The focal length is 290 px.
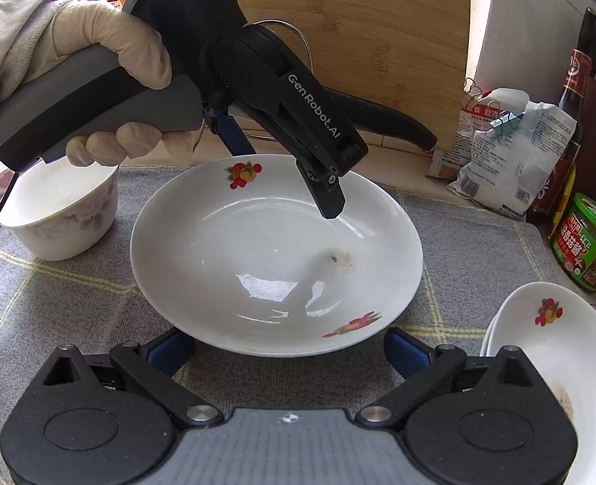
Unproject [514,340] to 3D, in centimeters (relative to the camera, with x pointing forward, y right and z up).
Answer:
(14.2, 13.6, -5.8)

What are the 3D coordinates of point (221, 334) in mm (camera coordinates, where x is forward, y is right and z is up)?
(124, -34, -41)

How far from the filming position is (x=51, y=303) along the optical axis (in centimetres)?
14.5

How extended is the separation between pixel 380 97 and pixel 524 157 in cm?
17.8

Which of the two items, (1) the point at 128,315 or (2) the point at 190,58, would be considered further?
(1) the point at 128,315

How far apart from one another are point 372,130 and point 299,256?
14.7 cm

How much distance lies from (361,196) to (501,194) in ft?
0.623

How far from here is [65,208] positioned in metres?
0.136

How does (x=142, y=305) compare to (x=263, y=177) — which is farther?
(x=263, y=177)

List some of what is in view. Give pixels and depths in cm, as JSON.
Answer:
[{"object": "white plate", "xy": [276, 257], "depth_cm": 19.6}, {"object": "white bowl", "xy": [63, 213], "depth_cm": 13.6}, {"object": "grey checked cloth", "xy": [63, 288], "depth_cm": 15.5}]

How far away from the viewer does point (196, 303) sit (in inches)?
6.07

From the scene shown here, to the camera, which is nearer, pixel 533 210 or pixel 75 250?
pixel 75 250

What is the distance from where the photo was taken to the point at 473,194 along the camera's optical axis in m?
0.300

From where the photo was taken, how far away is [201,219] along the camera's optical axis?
21.1cm

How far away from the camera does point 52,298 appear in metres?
0.148

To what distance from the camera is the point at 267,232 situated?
0.213 metres

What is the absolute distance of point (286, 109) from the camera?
119 mm

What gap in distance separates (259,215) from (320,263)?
6.5 centimetres
